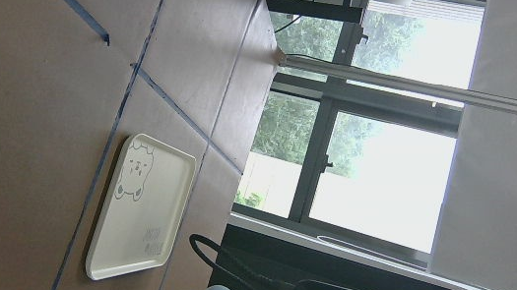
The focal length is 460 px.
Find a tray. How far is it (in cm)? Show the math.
Position in the image: (153, 177)
Edges: (123, 274), (162, 143)
Apparent span = √((162 − 123)² + (274 − 143)²) = 137 px
Physical span ≈ 22.6 cm
Depth = focal length × physical span ÷ apparent span = 460 × 22.6 ÷ 137 = 75.9 cm
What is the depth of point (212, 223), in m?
1.215
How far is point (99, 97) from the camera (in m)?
0.575
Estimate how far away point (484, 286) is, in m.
2.162
